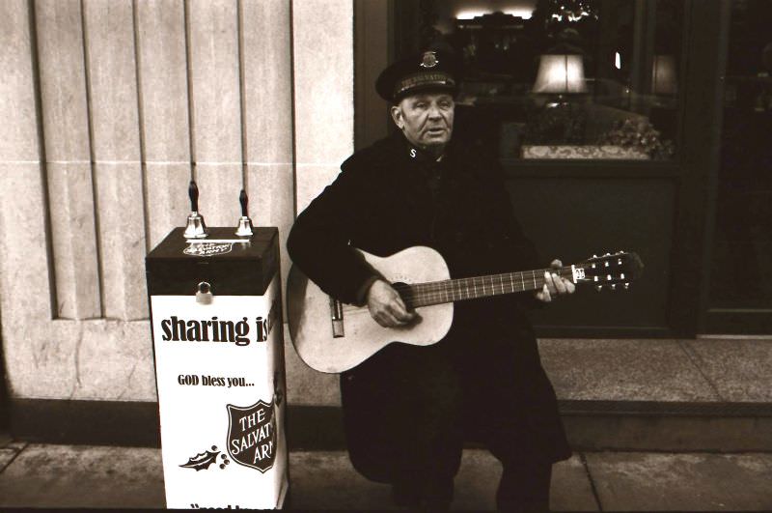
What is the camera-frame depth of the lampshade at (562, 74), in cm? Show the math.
Opposite edges: (532, 87), (586, 87)
Physical size across the line of sight ≈ 29.9 cm
Size in pixels = 586 - 532 = 54 px
Focal length ≈ 810 px
Depth = focal length × physical size / size in pixels = 810 × 29.9 / 54 = 448.5 cm
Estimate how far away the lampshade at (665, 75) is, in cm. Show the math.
Opposite edges: (664, 54), (664, 95)
Physical size across the line of sight ≈ 22.1 cm
Size in pixels = 95 - 54 = 41 px
Depth = focal length × physical size / size in pixels = 810 × 22.1 / 41 = 436.6 cm
